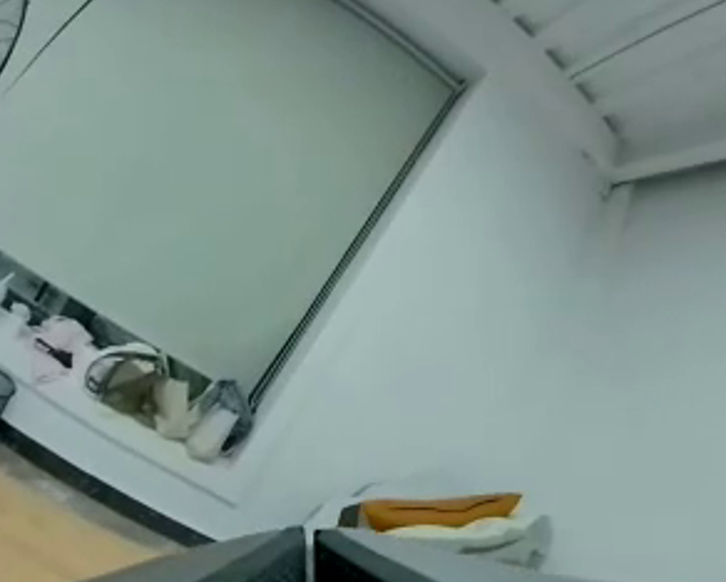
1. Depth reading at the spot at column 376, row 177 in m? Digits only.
1.79
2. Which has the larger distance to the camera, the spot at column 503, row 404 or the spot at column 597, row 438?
spot at column 503, row 404
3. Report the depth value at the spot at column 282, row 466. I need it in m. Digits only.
1.34
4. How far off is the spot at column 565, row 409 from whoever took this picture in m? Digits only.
1.60
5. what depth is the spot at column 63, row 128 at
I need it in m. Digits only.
1.25
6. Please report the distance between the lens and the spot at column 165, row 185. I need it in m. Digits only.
1.42
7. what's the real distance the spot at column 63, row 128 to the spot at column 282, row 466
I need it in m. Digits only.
1.70
